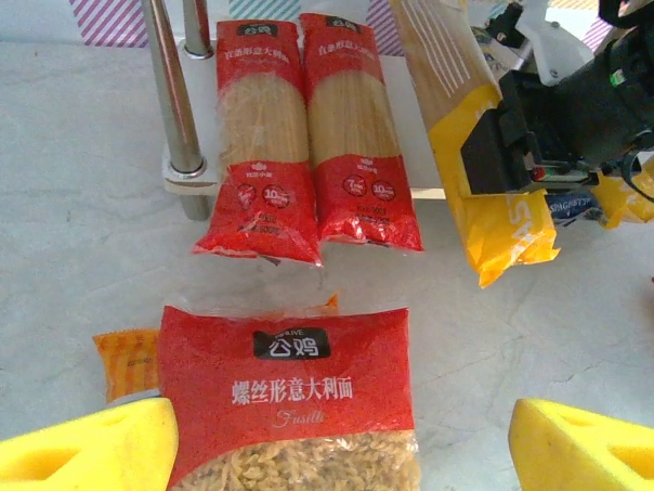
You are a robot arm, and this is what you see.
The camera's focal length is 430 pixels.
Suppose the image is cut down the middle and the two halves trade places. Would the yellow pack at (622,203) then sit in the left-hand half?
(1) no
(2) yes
(2) yes
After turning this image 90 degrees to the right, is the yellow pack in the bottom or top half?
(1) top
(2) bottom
(2) bottom
